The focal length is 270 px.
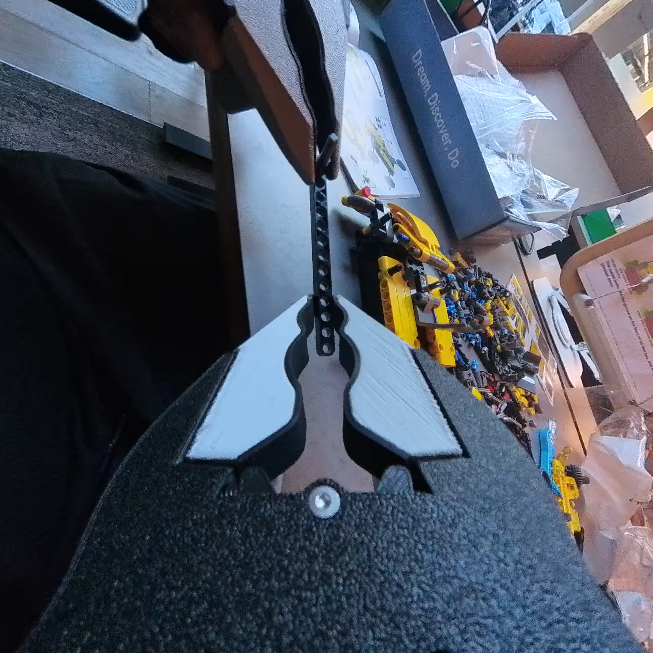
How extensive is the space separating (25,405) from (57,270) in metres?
0.088

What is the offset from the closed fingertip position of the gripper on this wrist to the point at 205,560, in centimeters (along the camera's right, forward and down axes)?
(-1.9, -10.9, 5.2)

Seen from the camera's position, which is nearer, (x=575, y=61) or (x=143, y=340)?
(x=143, y=340)

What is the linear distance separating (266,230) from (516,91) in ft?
1.392

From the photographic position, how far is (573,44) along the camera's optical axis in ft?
1.665

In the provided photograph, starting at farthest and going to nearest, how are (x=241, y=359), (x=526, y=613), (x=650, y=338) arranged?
(x=650, y=338) → (x=241, y=359) → (x=526, y=613)

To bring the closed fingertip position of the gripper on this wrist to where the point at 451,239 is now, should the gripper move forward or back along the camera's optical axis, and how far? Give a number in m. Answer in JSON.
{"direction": "forward", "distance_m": 0.199}

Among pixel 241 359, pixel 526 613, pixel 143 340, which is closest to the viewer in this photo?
pixel 526 613

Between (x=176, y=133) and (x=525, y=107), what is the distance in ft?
3.076

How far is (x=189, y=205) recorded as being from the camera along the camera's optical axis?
24.0cm

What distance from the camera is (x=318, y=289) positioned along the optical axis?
0.141 meters

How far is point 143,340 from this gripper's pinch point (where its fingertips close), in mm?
128

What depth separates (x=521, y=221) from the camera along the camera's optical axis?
1.111 feet

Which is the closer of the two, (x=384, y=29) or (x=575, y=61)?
(x=384, y=29)

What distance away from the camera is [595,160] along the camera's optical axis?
1.698 feet

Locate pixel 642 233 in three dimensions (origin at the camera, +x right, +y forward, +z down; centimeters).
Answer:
(47.3, 40.9, -13.9)

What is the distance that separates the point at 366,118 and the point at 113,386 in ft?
1.068

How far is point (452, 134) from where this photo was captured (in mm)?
323

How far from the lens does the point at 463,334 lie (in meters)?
0.287

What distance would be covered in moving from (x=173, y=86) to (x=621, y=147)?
124.1 cm

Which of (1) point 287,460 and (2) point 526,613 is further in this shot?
(1) point 287,460

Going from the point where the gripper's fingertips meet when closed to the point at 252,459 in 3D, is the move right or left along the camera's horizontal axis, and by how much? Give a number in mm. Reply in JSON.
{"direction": "left", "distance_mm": 17}

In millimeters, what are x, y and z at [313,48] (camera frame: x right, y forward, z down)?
(-6, 126, -128)

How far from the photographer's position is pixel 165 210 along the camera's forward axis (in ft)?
0.728

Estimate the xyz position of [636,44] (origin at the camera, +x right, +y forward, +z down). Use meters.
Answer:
(4.926, 4.358, -4.493)

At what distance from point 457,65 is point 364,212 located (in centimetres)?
30.7

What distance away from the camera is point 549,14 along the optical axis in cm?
359.8
